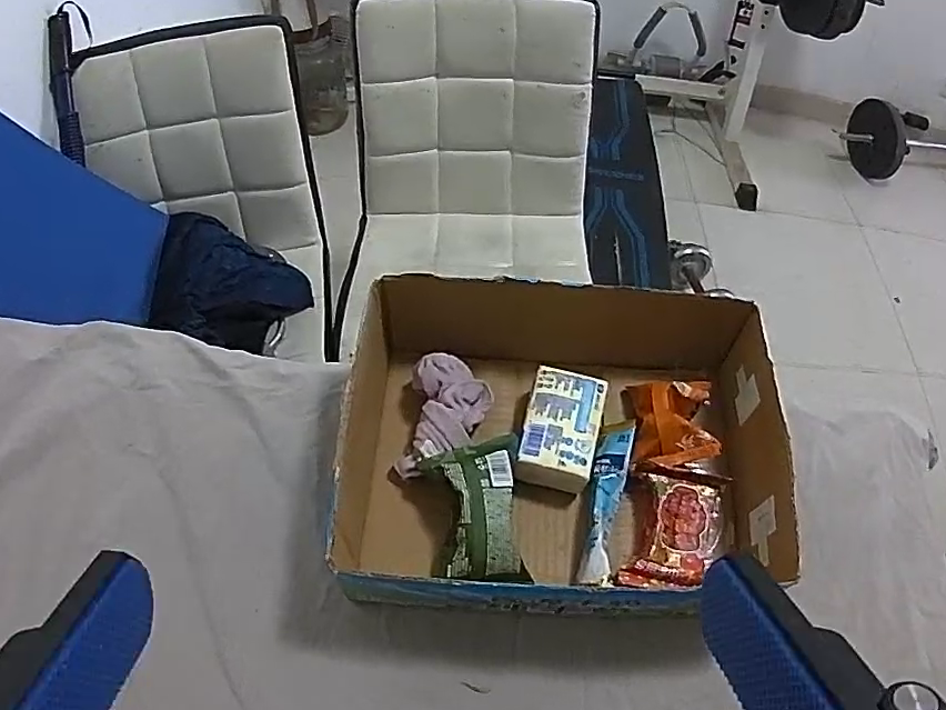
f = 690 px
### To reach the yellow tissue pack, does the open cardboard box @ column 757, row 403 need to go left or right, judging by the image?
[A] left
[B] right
[A] left

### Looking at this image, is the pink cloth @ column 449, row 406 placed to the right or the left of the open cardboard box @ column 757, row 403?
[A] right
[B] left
[B] left

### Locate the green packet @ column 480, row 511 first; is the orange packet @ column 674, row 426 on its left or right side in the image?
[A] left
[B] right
[B] right

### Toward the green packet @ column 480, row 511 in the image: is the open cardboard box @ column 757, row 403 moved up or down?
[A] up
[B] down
[B] down

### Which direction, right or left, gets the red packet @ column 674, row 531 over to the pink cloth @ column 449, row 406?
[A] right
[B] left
[B] left

